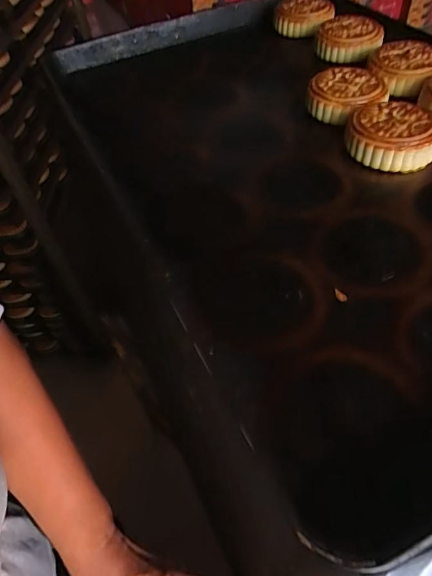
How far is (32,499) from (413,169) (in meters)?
0.415

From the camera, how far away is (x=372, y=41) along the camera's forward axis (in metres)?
0.483

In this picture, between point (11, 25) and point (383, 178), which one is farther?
point (11, 25)

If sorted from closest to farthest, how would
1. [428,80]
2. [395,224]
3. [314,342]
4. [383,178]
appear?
[314,342] → [395,224] → [383,178] → [428,80]

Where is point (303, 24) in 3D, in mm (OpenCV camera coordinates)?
(113, -338, 540)

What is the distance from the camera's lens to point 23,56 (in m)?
1.064

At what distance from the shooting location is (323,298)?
0.929ft

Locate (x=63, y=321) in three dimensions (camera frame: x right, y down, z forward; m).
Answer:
(-0.429, 0.095, 1.182)

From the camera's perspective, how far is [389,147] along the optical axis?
350 mm

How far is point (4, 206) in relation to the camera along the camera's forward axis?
2.904ft

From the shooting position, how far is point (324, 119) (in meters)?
0.416

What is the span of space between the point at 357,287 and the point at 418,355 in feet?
0.195

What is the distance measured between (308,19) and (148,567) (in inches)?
24.71

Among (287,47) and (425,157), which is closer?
(425,157)

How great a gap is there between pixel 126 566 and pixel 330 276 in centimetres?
27.4

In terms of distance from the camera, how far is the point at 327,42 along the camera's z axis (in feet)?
1.590

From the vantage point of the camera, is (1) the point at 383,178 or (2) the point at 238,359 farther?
(1) the point at 383,178

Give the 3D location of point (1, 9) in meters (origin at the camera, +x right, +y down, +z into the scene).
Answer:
(-0.504, -0.655, 0.990)

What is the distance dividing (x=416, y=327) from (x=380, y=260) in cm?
6.0

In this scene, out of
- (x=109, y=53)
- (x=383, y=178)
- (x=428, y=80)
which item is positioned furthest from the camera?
(x=109, y=53)

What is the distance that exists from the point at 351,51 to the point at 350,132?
0.579 feet

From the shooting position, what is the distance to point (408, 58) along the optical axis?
433mm

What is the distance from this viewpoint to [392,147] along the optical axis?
0.349 metres
